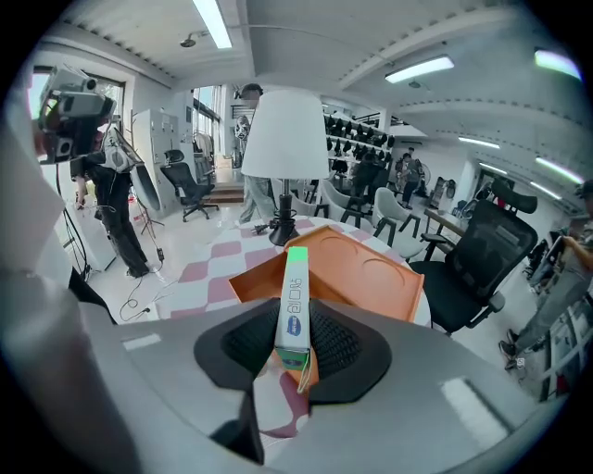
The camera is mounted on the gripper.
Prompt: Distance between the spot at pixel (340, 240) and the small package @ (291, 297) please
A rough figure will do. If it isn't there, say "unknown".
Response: 23 cm

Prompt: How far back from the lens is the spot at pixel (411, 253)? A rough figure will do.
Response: 88 cm

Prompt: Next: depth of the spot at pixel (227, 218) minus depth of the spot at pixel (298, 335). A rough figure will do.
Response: 207 cm

